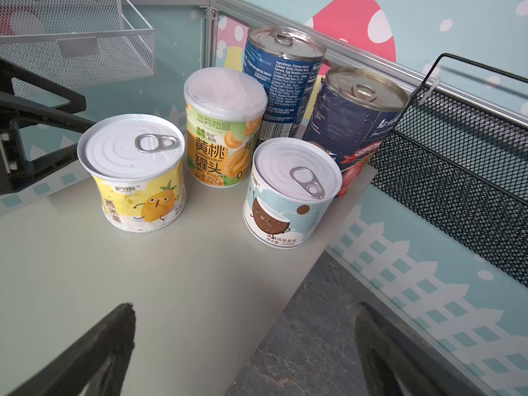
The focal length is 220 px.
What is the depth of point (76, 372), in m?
0.063
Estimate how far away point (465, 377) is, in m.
0.499
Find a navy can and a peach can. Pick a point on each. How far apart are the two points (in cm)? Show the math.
Navy can: at (355, 131), depth ≈ 19.5 cm
Peach can: at (223, 128), depth ≈ 18.9 cm
Offset across the image ≈ 11.4 cm
Depth offset = 19.5 − 18.9 = 0.6 cm
Total distance = √(offset across the image² + depth offset²) = √(11.4² + 0.6²) = 11.4 cm
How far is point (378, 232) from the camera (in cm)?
54.2
